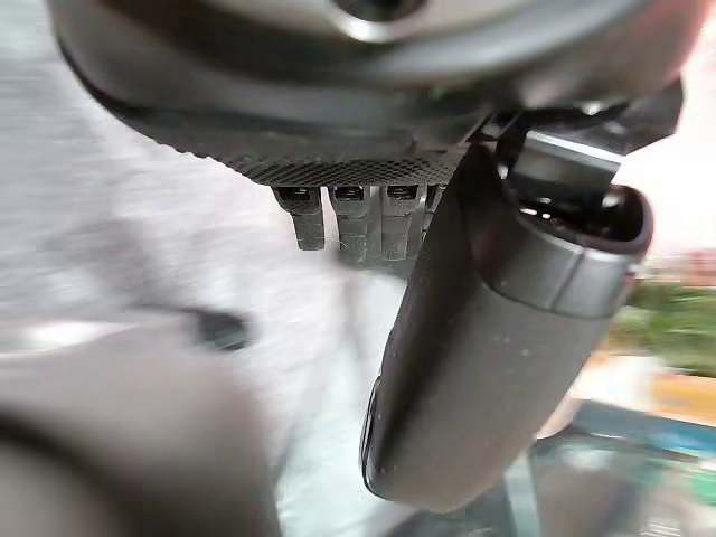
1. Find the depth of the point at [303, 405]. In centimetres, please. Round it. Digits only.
61
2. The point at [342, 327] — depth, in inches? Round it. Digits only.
26
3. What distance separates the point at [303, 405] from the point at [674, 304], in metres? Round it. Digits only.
0.54
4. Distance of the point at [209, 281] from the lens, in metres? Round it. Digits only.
0.54
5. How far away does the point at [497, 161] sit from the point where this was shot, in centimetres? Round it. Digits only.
5
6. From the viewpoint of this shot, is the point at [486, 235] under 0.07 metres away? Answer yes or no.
Yes.
